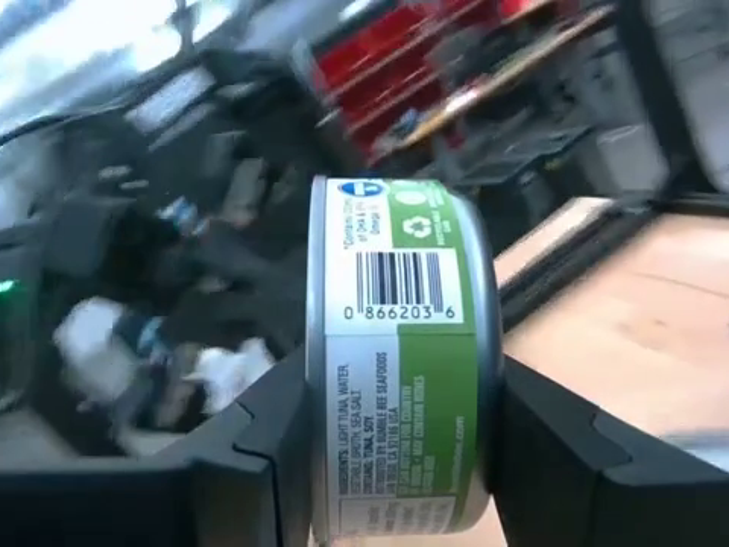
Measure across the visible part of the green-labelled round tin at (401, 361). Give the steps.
Actual span ≈ 3.2 cm
Edge pixels: (306, 361), (497, 361)
Span in the image = 497 - 306 = 191 px
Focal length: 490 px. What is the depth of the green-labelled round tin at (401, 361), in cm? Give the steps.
Distance = focal length · actual span / span in the image = 490 · 3.2 / 191 = 8.2 cm
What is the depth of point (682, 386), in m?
0.41
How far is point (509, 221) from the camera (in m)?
2.25
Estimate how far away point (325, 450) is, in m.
0.08
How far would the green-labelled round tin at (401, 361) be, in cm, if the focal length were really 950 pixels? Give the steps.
Distance = focal length · actual span / span in the image = 950 · 3.2 / 191 = 15.9 cm
